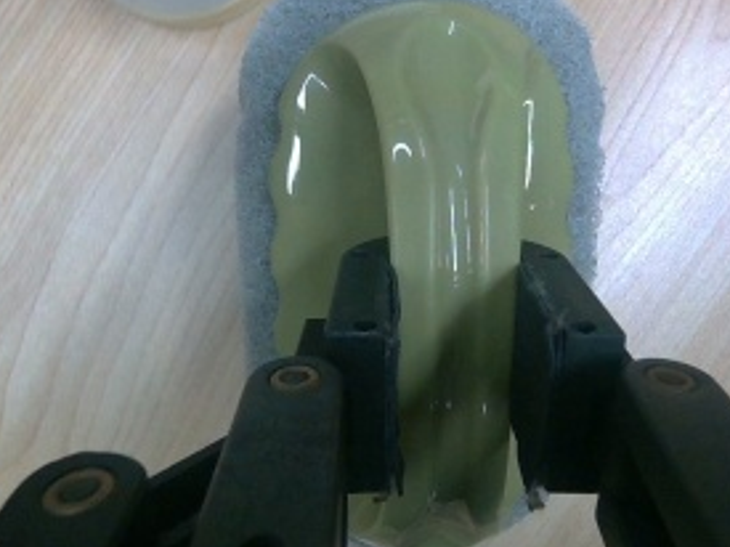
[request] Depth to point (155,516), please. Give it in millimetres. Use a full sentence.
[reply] In this image, the depth of point (155,516) is roughly 64 mm.
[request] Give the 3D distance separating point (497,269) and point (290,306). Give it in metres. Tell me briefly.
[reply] Straight-line distance, point (497,269) to point (290,306): 0.049 m.
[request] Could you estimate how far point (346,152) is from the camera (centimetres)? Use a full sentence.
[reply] Seen from the camera, point (346,152) lies at a depth of 10.9 cm.
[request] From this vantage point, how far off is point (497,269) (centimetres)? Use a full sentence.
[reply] From where the picture was taken, point (497,269) is about 9.4 cm away.
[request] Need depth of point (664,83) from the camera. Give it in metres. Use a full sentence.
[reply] From the lens, point (664,83) is about 0.168 m away.
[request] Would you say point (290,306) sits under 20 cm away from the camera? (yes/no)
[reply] yes
